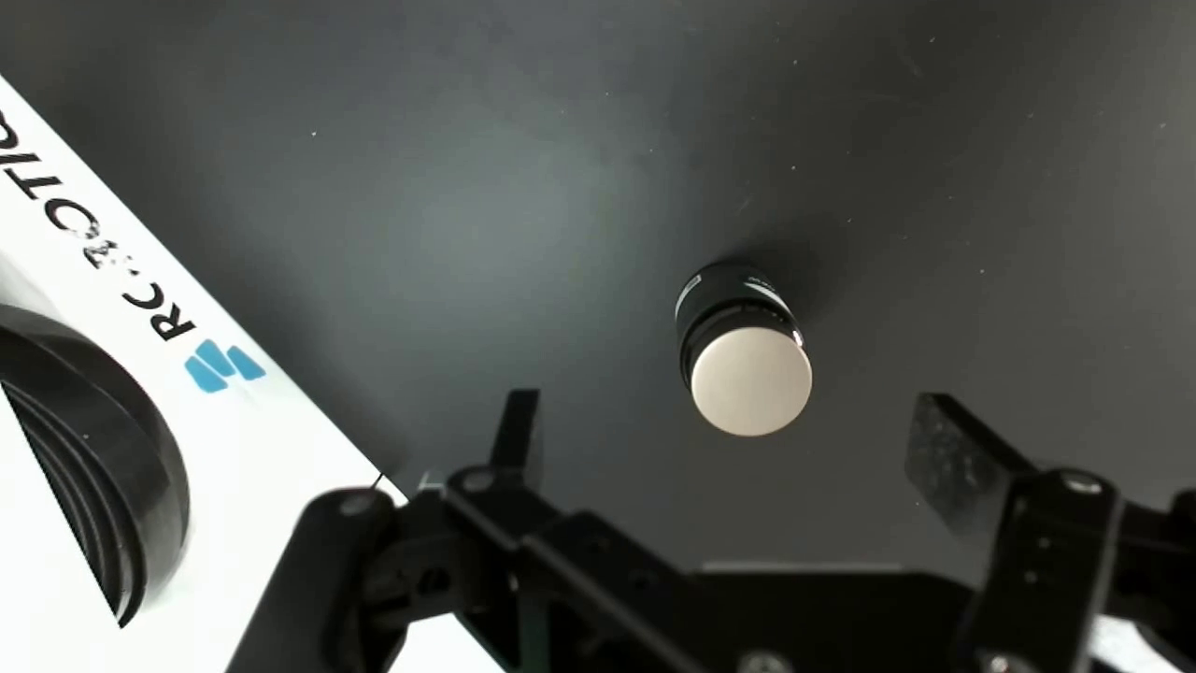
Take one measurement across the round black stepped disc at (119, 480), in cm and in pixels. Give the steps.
Real size ≈ 15.4 cm
Opposite edges: (38, 314), (168, 579)
Size in the image = √((168 − 38)² + (579 − 314)²) = 295 px
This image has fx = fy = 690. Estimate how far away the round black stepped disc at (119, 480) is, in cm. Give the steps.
Distance = focal length × real size / size in the image = 690 × 15.4 / 295 = 36.0 cm
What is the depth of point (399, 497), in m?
0.482
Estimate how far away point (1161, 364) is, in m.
0.416
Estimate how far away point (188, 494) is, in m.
0.374
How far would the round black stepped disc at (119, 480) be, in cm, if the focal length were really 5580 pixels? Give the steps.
Distance = focal length × real size / size in the image = 5580 × 15.4 / 295 = 291.3 cm
